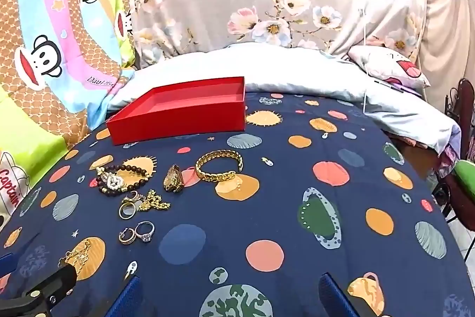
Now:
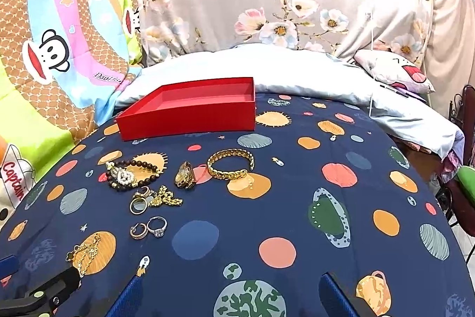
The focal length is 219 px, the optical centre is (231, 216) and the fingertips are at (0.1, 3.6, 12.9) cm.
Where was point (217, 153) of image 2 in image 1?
[206, 155]
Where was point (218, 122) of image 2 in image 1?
[208, 123]
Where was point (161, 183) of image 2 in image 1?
[150, 187]
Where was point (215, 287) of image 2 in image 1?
[201, 292]
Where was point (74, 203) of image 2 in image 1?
[66, 209]
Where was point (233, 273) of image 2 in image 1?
[219, 277]
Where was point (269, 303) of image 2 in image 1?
[255, 308]
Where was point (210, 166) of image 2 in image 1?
[199, 168]
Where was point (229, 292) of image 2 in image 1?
[214, 297]
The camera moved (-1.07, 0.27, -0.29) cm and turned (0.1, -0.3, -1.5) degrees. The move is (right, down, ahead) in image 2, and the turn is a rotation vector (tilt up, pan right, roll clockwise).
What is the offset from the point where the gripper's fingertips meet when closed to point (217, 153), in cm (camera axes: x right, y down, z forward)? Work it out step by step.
Same point in image 1: (206, 155)
Lens distortion: small
Corrected for the turn = (206, 155) rotated by (-0.1, 0.3, 1.5) degrees = (209, 155)
Shift in x = 209 - 217 = -8 px, too small to triangulate
Depth ≈ 27.6 cm
Right of the camera ≈ -1.8 cm
Down from the camera ≈ -8.1 cm
From the fingertips = (right, down, depth) - fingertips = (-1.8, -8.1, 27.6) - (0.1, 3.6, 12.9) = (-1.9, -11.7, 14.7) cm
Between the fingers? no
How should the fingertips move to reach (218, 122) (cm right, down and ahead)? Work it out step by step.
Same point in image 1: (208, 123)
Lens distortion: small
Corrected for the turn = (208, 123) rotated by (-0.1, 0.3, 1.5) degrees = (212, 123)
Shift in x = 212 - 218 = -6 px, too small to triangulate
Depth ≈ 31.9 cm
Right of the camera ≈ -2.0 cm
Down from the camera ≈ -14.7 cm
From the fingertips = (right, down, depth) - fingertips = (-2.0, -14.7, 31.9) - (0.1, 3.6, 12.9) = (-2.1, -18.3, 19.0) cm
Between the fingers? no
